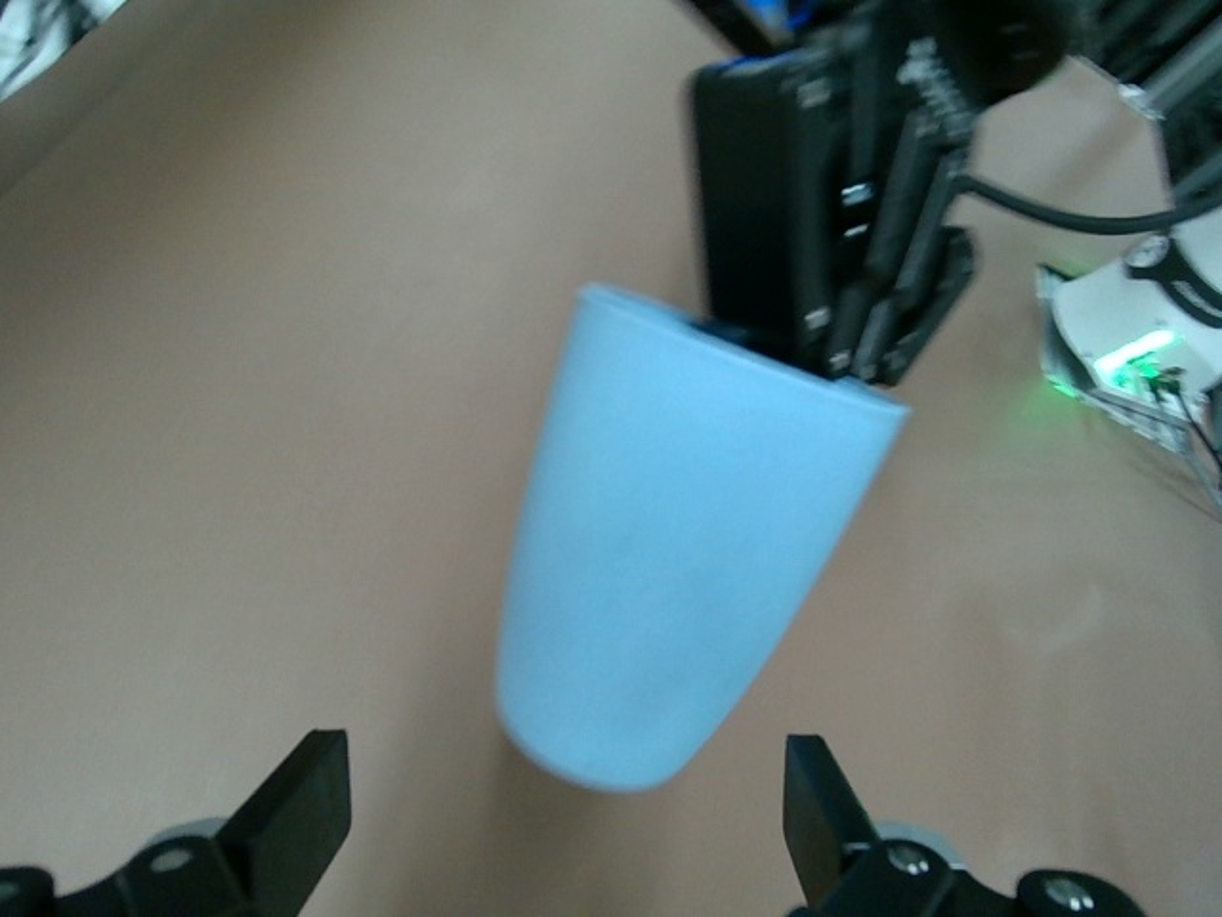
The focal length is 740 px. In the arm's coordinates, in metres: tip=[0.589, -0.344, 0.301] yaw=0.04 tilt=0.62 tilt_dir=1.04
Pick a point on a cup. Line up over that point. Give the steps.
Cup: pixel (669, 572)
Going straight down, the gripper lands at: (411, 780)
Gap right in the picture: about 0.042 m
Gap up in the picture: about 0.054 m
Picture right, in the arm's axes = (cos(yaw), sin(yaw)) = (cos(0.04), sin(0.04)) = (0.999, 0.040)
Picture up, in the arm's axes = (-sin(yaw), cos(yaw)) = (-0.040, 0.999)
Move = gap right * picture right + gap up * picture up = 0.042 * (0.999, 0.040) + 0.054 * (-0.040, 0.999) = (0.040, 0.056) m
New position = tip + move = (0.589, -0.344) + (0.040, 0.056) = (0.629, -0.288) m
Length of the move = sqrt(0.040^2 + 0.056^2) = 0.069 m
Lined up to begin with (within 0.02 m)? 0.069 >= 0.02, so no
